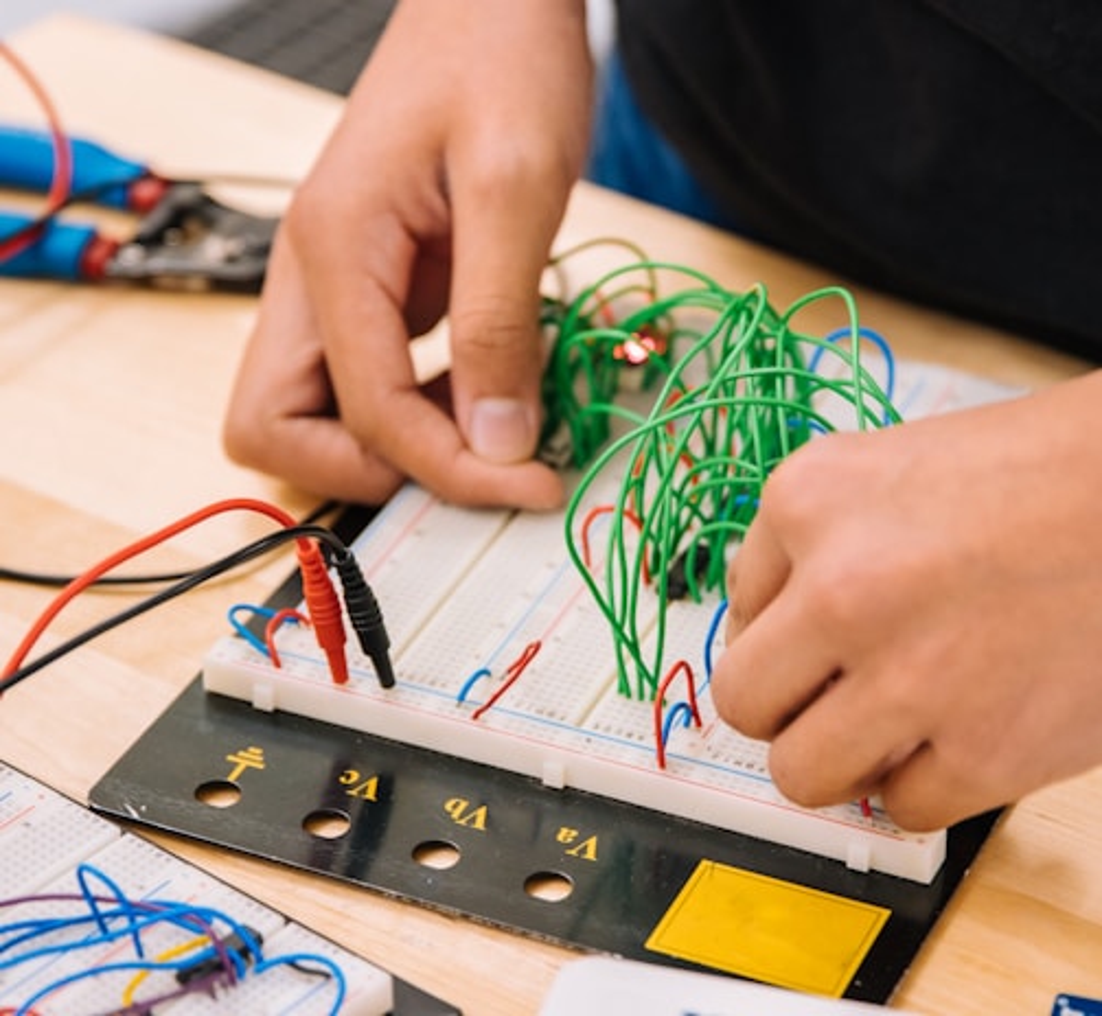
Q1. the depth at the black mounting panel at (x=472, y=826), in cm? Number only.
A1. 57.9

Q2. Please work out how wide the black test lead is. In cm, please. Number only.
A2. 0.7

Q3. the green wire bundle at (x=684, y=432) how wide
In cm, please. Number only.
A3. 7.9

